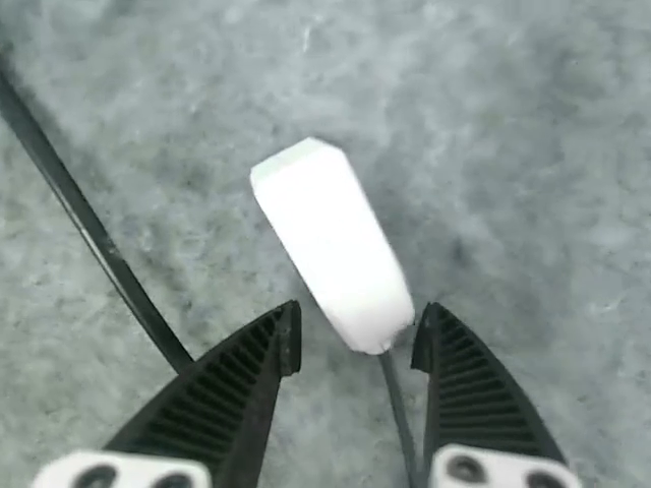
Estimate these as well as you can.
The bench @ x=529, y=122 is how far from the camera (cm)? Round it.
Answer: 13 centimeters from the camera.
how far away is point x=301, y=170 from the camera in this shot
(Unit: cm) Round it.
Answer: About 10 centimeters.
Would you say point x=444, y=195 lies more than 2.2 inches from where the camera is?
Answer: yes
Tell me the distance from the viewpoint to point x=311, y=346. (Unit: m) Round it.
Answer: 0.14 meters or so.
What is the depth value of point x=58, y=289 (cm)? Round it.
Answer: It's 12 centimeters away.
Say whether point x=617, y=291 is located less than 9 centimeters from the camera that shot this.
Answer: no
